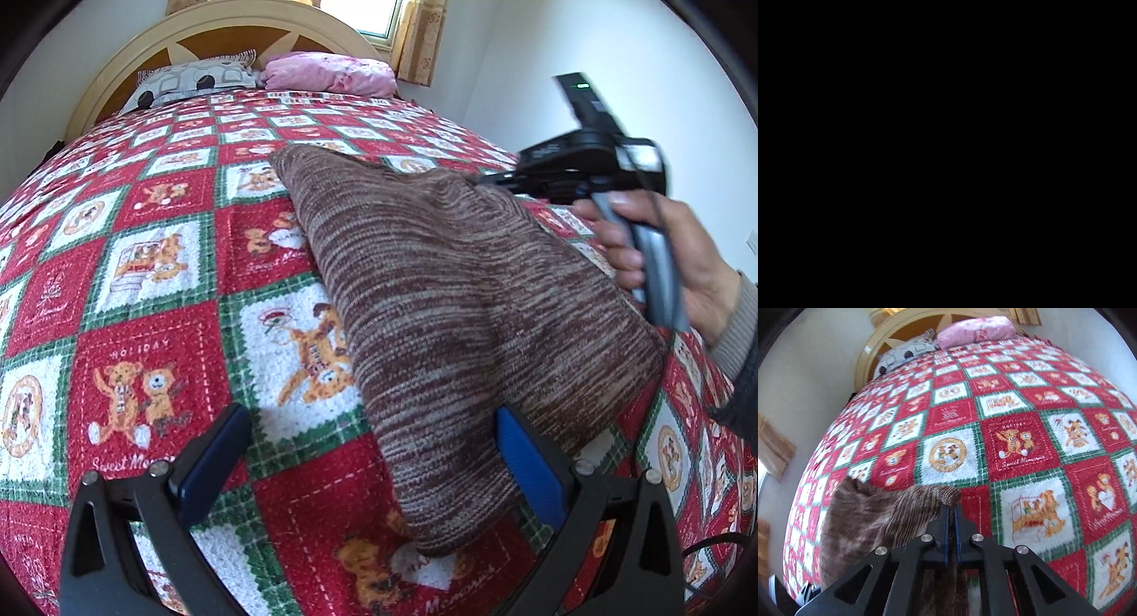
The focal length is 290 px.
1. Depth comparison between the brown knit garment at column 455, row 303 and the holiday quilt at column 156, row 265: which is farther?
The holiday quilt.
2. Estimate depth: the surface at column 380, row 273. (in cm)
About 11.0 centimetres.
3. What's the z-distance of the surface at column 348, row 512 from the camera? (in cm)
About 8.8 centimetres.
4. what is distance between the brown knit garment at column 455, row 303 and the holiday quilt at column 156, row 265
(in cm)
About 17.2 centimetres.
